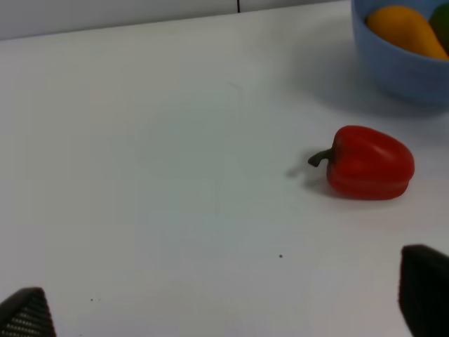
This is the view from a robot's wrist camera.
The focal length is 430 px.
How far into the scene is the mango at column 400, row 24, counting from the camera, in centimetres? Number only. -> 49.3
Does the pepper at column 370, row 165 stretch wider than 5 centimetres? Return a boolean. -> True
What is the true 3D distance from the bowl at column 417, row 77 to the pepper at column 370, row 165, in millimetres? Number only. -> 120
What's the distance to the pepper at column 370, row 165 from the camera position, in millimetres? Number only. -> 420
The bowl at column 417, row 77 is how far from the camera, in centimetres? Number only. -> 46.0
